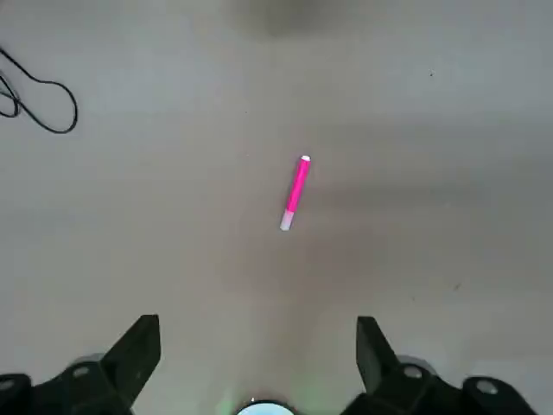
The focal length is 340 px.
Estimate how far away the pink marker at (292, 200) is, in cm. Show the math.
Actual span ≈ 13.2 cm
Endpoints: (284, 230), (306, 156)
Apparent span = sqrt((306 - 284)^2 + (230 - 156)^2) = 77 px
Depth = focal length * actual span / apparent span = 340 * 13.2 / 77 = 58.3 cm
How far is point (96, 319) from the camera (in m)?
0.63
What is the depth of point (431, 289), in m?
0.64
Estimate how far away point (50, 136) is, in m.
0.53
